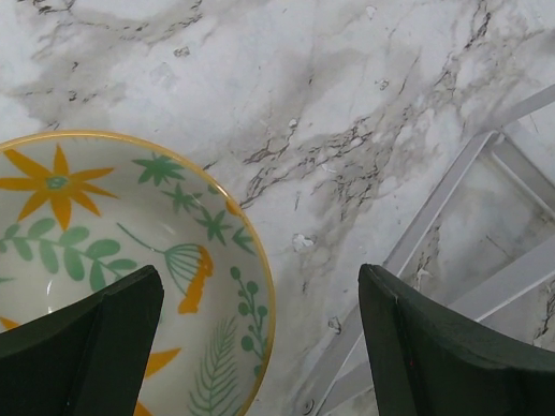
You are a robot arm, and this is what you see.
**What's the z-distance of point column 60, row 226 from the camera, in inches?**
about 6.6 inches

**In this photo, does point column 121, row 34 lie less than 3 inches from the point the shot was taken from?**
no

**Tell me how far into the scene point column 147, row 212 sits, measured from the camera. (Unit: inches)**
about 6.7 inches

